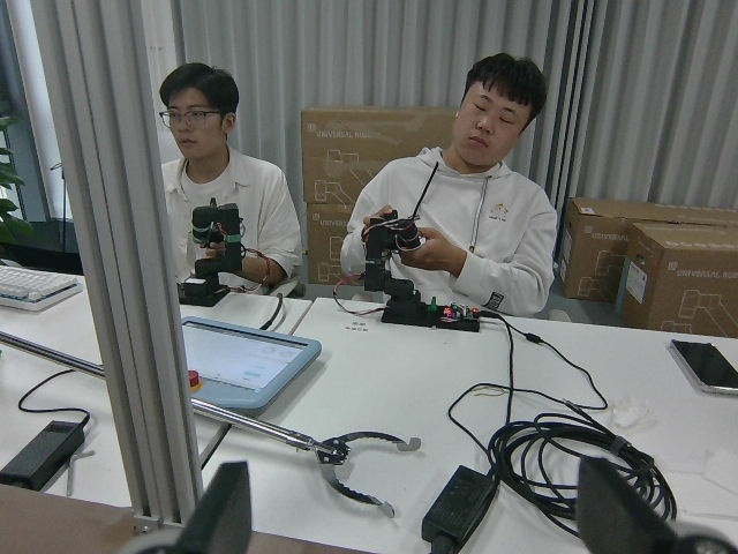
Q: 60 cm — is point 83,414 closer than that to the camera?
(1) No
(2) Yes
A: 1
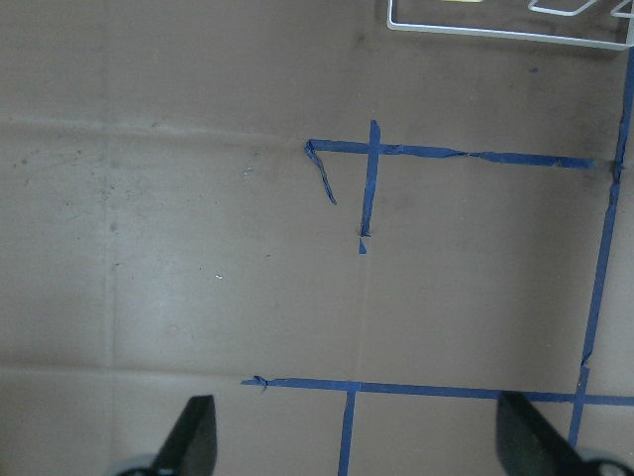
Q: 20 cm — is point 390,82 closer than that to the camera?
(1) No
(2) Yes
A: 1
